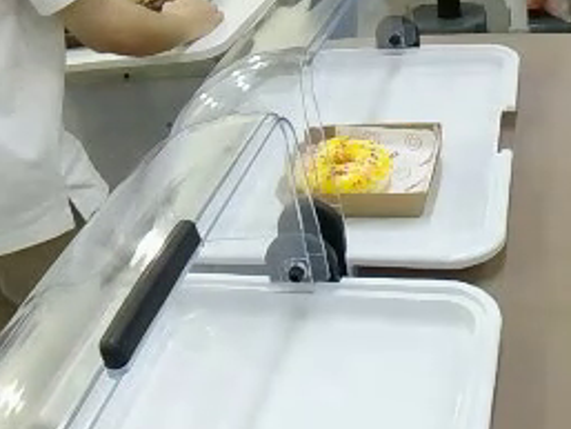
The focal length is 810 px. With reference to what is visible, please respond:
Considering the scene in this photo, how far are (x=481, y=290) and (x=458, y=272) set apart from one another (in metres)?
0.063

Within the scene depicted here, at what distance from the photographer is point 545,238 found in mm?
664

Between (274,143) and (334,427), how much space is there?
0.651 feet

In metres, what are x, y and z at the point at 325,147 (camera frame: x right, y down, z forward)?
(0.038, -0.065, 0.777)

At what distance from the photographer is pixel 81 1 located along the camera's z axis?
93.4 centimetres

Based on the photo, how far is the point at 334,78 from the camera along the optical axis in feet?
3.280

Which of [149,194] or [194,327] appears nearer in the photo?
[149,194]

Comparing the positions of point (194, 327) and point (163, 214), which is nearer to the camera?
point (163, 214)

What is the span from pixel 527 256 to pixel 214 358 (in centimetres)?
27.1

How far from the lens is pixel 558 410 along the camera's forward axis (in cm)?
50.5

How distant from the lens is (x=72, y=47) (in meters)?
1.335

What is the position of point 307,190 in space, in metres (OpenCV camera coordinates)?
(0.017, -0.019, 0.610)

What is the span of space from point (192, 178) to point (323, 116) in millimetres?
477

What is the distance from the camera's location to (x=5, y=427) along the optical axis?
34.2 centimetres

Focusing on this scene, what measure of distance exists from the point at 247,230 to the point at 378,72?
1.201 ft

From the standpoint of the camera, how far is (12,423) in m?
0.340

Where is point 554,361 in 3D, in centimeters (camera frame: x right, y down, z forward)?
(19.1, 10.3, 54.4)

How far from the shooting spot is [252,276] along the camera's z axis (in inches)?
25.58

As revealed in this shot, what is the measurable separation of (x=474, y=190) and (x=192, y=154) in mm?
338

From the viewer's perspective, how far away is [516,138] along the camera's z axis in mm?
816
